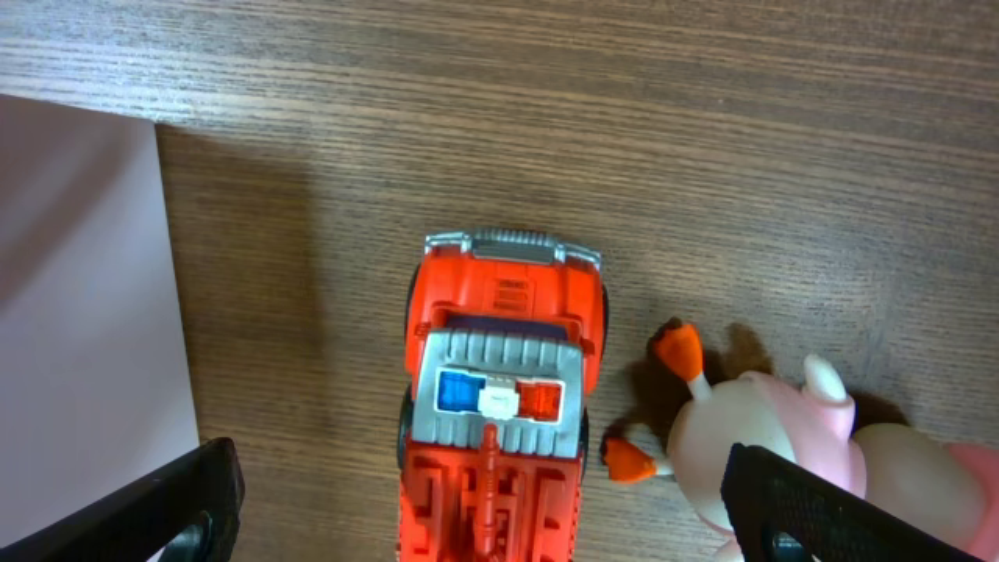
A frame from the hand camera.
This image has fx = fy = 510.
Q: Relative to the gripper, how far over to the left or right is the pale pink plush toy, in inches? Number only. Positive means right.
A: 5.2
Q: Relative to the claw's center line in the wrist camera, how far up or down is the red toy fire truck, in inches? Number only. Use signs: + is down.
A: -0.4
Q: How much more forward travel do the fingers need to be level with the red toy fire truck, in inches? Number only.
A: 2.0
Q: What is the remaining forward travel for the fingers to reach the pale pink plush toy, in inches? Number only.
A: 1.6
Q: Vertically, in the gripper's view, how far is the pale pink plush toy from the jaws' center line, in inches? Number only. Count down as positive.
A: 1.9
